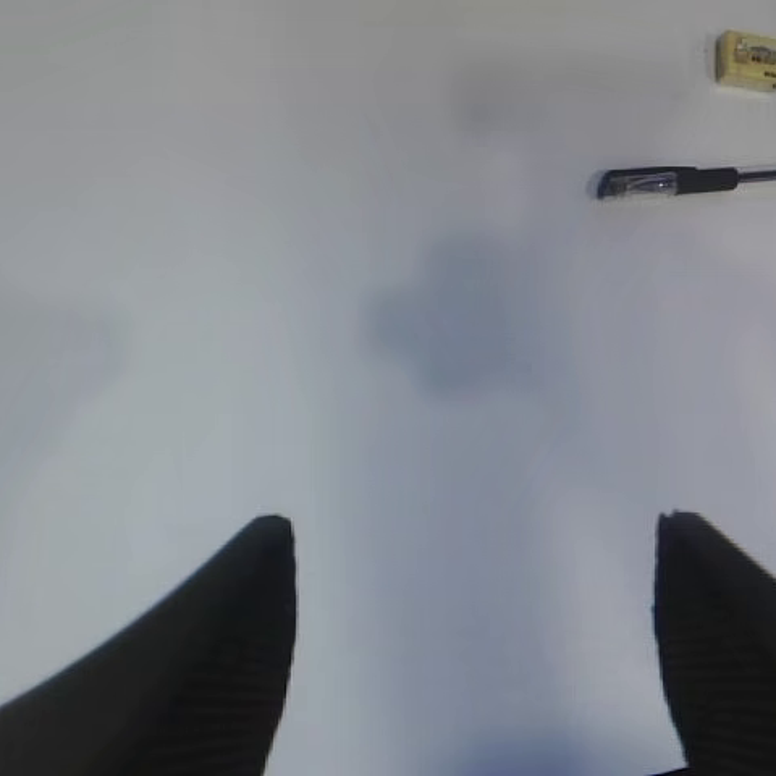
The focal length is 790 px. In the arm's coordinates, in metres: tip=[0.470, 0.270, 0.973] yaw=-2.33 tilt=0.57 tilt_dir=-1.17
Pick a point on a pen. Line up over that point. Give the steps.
Pen: pixel (644, 181)
Where the gripper would land: (342, 513)
Offset right in the image ≈ 0.128 m
Offset up in the image ≈ 0.147 m
Image right, in the arm's axes = (cos(yaw), sin(yaw)) = (cos(-2.33), sin(-2.33)) = (-0.688, -0.725)
Image up, in the arm's axes = (-sin(yaw), cos(yaw)) = (0.725, -0.688)
Move = offset right * image right + offset up * image up = 0.128 * (-0.688, -0.725) + 0.147 * (0.725, -0.688) = (0.019, -0.194) m
New position = tip + move = (0.470, 0.270) + (0.019, -0.194) = (0.489, 0.076) m
Length of the move = sqrt(0.019^2 + (-0.194)^2) = 0.195 m
Lined up to begin with (within 0.02 m)? 0.195 >= 0.02, so no
